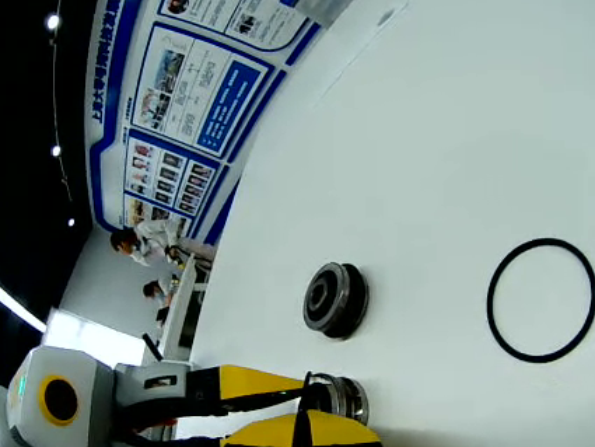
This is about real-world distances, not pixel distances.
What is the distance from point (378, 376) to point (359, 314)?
0.038 meters

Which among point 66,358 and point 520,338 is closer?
point 520,338

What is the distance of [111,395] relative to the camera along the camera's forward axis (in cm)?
12.7

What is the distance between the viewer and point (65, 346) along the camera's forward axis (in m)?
2.898

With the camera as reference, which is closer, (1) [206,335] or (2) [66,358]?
(2) [66,358]

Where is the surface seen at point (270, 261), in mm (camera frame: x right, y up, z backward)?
(-31, -44, -345)

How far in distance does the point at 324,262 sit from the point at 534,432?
7.23 inches

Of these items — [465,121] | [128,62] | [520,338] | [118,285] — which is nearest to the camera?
[520,338]

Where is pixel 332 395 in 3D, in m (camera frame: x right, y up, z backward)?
(0.016, -0.079, -0.120)

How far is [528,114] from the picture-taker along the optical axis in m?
0.102

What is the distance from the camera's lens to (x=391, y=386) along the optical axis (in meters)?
0.114

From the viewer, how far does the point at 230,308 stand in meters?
0.431

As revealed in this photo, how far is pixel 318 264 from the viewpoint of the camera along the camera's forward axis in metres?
0.233

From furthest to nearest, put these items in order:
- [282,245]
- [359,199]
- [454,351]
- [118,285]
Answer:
[118,285] > [282,245] > [359,199] > [454,351]

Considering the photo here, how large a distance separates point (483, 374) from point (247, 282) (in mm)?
353

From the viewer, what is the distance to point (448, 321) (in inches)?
4.13

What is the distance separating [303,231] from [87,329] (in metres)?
4.359

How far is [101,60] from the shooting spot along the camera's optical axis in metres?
1.925

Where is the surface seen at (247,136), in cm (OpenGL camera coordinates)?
(-46.5, 82.2, -267.1)

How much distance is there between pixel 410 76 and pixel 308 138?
216 millimetres

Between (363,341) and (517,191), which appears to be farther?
(363,341)

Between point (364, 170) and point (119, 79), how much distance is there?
282.6cm

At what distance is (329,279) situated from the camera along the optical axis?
0.545ft
